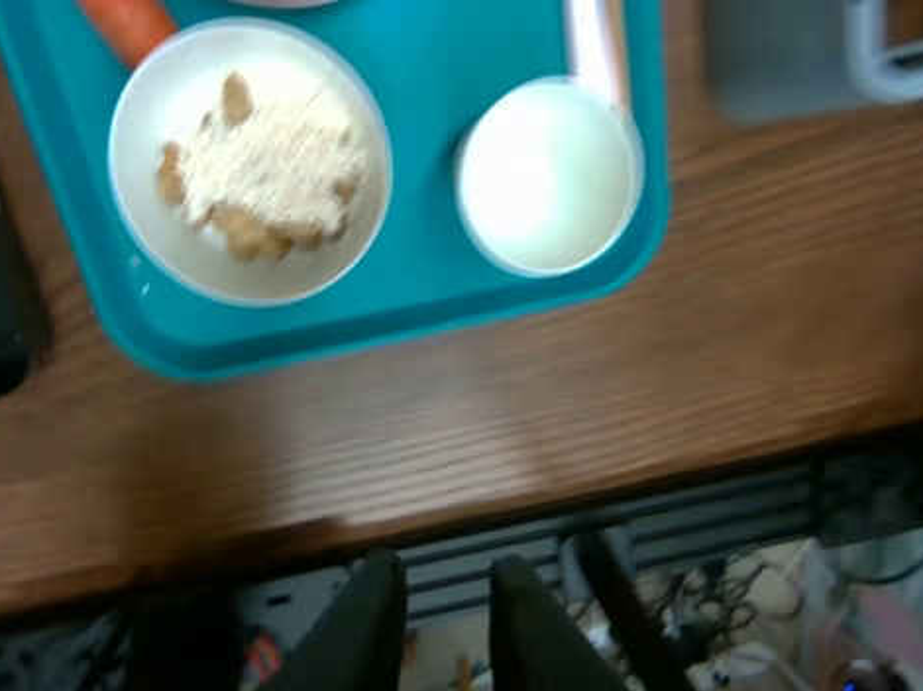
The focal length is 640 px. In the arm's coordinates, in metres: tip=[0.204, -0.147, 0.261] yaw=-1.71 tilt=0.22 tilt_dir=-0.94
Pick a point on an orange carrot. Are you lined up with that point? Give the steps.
Orange carrot: pixel (136, 36)
Where the gripper would land: (369, 272)
Error right in the image ≈ -0.097 m
Error up in the image ≈ 0.109 m
Image right, in the arm's axes = (cos(yaw), sin(yaw)) = (cos(-1.71), sin(-1.71)) = (-0.139, -0.990)
Image up, in the arm's axes = (-sin(yaw), cos(yaw)) = (0.990, -0.139)
Move = error right × image right + error up × image up = -0.097 × (-0.139, -0.990) + 0.109 × (0.990, -0.139) = (0.121, 0.081) m
Goal = tip + move = (0.204, -0.147) + (0.121, 0.081) = (0.325, -0.066) m
Distance to move = √(0.121² + 0.081²) = 0.146 m
Lined up (within 0.02 m)? 0.146 ≥ 0.02, so no
